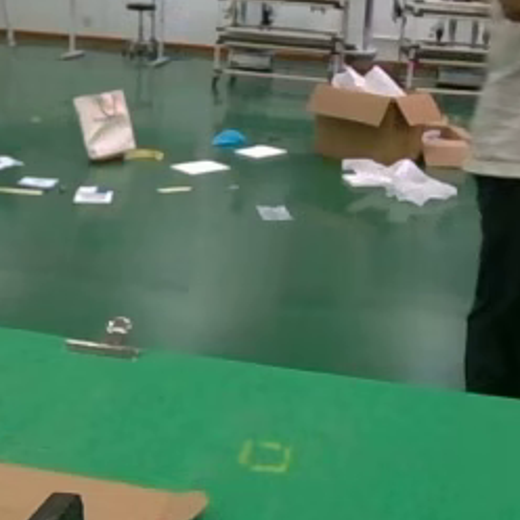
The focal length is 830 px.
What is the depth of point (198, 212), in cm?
363.1
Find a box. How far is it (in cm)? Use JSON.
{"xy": [357, 124], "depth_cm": 455.4}
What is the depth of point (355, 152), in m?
4.591
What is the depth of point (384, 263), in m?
3.232
